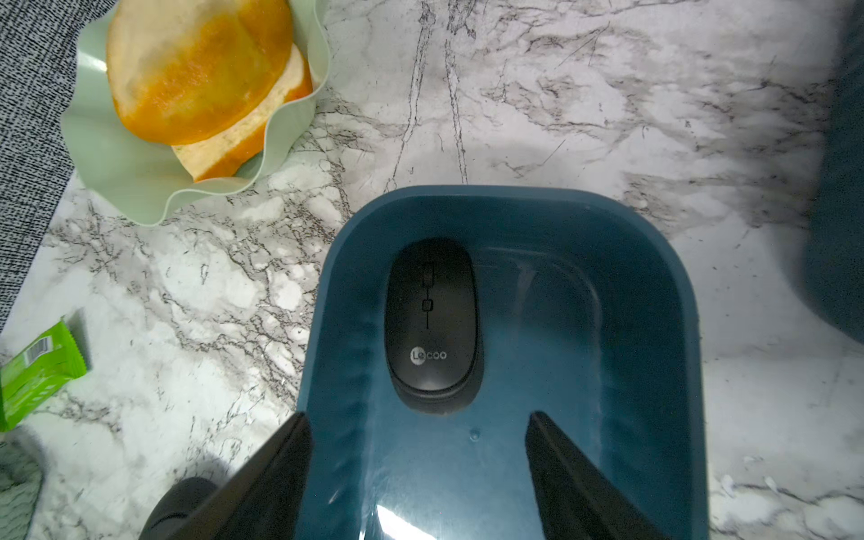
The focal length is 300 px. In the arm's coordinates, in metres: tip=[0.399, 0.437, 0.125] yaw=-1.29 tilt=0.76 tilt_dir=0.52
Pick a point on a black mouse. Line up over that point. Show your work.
Black mouse: at (433, 347)
Where the gripper would land: (454, 402)
Gap right in the picture ≈ -0.010 m
Gap up in the picture ≈ 0.027 m
Picture right, in the arm's axes = (cos(yaw), sin(yaw)) = (cos(-1.29), sin(-1.29)) = (0.277, -0.961)
Picture up, in the arm's axes = (-sin(yaw), cos(yaw)) = (0.961, 0.277)
Move = gap right × picture right + gap up × picture up = -0.010 × (0.277, -0.961) + 0.027 × (0.961, 0.277) = (0.023, 0.017) m
Target = tip + move = (0.399, 0.437) + (0.023, 0.017) = (0.422, 0.454) m
Distance to move = √(0.023² + 0.017²) = 0.029 m
Lined up before the move (within 0.02 m)? 0.029 ≥ 0.02, so no
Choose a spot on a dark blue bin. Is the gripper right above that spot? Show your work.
Dark blue bin: at (589, 325)
Where the gripper would land: (454, 402)
Gap right in the picture ≈ 0.079 m
Gap up in the picture ≈ 0.041 m
Picture right, in the arm's axes = (cos(yaw), sin(yaw)) = (cos(-1.29), sin(-1.29)) = (0.277, -0.961)
Picture up, in the arm's axes = (-sin(yaw), cos(yaw)) = (0.961, 0.277)
Move = gap right × picture right + gap up × picture up = 0.079 × (0.277, -0.961) + 0.041 × (0.961, 0.277) = (0.061, -0.065) m
Target = tip + move = (0.399, 0.437) + (0.061, -0.065) = (0.460, 0.372) m
Distance to move = √(0.061² + (-0.065)²) = 0.089 m
Lined up (within 0.02 m)? 0.089 ≥ 0.02, so no
